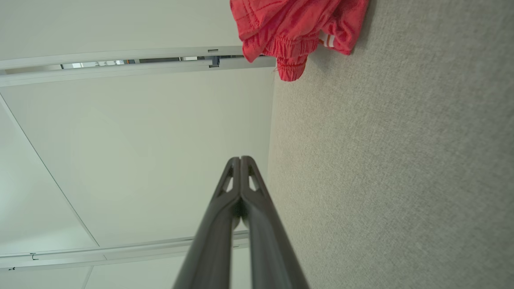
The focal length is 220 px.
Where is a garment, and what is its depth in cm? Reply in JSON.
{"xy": [286, 13], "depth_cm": 17.2}
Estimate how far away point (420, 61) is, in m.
0.133
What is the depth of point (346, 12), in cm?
16.2
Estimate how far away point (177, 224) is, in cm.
122.9
